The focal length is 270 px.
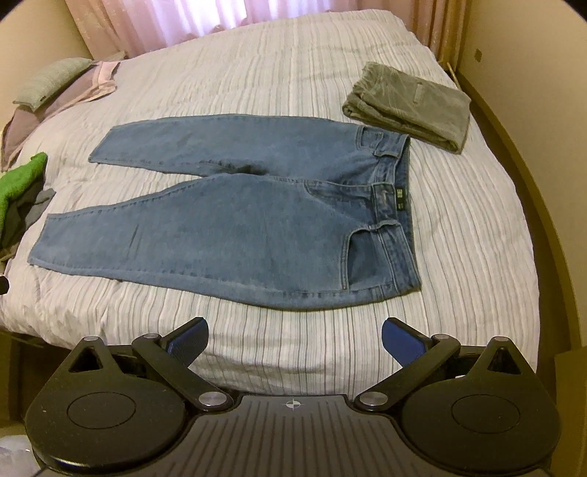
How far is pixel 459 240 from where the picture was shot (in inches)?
15.89

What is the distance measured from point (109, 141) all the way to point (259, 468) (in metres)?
0.98

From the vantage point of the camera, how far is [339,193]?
18.01 inches

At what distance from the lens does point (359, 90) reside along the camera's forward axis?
526mm

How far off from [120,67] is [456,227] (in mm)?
1715

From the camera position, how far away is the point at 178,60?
906 mm

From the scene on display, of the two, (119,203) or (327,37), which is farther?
(327,37)

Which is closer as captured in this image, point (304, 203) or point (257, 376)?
point (257, 376)

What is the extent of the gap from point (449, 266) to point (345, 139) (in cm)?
32.6

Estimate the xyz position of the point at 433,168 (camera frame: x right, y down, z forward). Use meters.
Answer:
(0.283, -0.176, 0.476)

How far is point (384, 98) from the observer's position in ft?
1.70

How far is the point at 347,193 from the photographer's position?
45.5 cm

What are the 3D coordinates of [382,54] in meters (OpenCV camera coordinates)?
(0.293, -0.642, 0.668)

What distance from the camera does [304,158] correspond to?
1.694 ft

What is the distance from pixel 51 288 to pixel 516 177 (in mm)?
2136

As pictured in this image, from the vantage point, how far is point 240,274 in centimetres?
42.8

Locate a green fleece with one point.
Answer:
(18, 180)
